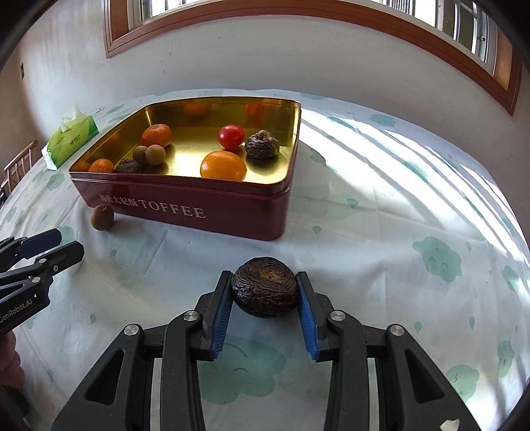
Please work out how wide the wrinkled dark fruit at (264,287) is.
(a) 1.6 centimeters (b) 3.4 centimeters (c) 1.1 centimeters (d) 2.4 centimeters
b
